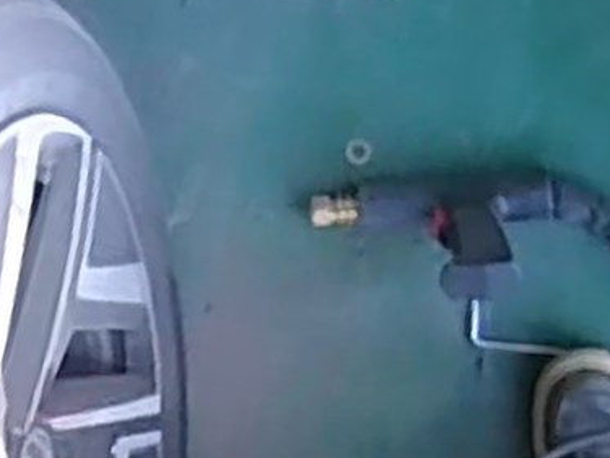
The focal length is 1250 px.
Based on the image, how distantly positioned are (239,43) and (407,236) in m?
0.230

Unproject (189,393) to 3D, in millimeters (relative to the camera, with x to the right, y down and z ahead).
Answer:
(-102, 147, 1149)

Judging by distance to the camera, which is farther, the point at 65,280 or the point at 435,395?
the point at 435,395

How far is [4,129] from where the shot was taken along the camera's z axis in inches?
30.31

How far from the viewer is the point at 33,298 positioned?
83.6 centimetres

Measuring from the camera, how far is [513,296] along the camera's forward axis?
1.093m

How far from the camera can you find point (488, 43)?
1084mm

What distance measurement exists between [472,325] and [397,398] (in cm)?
10.4

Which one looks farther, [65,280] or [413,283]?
[413,283]

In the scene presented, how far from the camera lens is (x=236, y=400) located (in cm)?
115.6

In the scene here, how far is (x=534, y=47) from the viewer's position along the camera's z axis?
42.39 inches

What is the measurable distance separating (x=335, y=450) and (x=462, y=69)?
1.207 feet

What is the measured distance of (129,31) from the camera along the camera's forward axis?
1131 mm

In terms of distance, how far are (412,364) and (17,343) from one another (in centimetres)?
43.2

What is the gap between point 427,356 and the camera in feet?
3.733

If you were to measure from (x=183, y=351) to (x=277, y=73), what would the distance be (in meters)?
0.263

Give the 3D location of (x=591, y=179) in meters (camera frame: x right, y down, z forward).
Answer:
(0.251, -0.043, 1.078)

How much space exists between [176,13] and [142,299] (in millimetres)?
267

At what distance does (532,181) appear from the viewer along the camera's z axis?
1.067m

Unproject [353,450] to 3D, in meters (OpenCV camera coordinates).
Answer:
(0.046, 0.202, 1.162)
